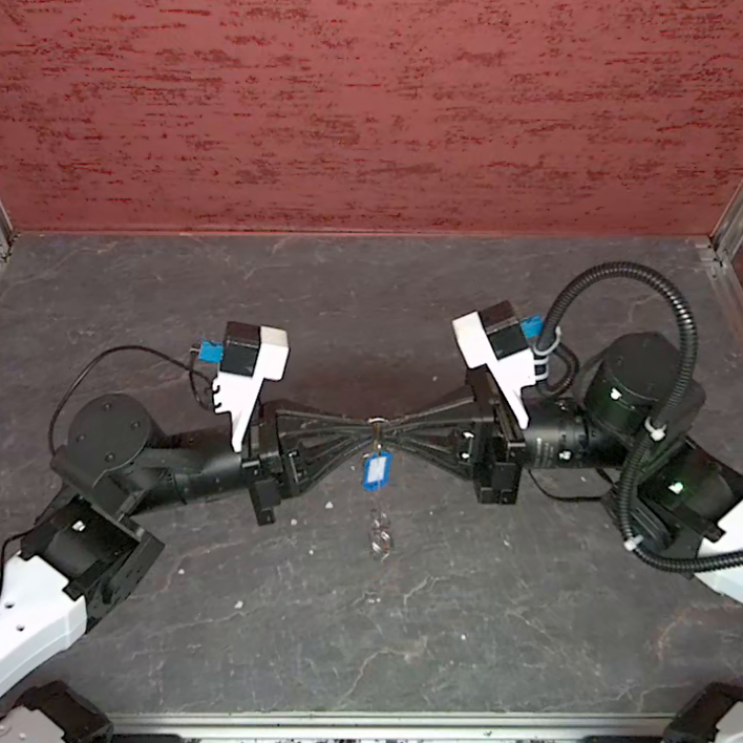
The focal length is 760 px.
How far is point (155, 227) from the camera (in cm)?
126.3
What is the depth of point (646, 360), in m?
0.542
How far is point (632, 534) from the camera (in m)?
0.550
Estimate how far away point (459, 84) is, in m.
1.044
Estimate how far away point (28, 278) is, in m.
1.189
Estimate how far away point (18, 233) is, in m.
1.253
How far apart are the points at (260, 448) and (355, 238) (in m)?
0.727
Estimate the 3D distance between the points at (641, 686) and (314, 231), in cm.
79.1
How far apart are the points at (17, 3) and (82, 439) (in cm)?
68.7
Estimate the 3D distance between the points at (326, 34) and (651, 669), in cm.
84.6
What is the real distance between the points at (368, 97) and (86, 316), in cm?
52.4
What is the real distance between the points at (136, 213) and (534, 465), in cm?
85.1
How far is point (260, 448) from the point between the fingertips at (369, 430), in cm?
9.7
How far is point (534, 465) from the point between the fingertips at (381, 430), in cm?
12.2
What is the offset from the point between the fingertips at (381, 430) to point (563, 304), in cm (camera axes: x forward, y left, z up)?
-8.7, -11.9, 10.0
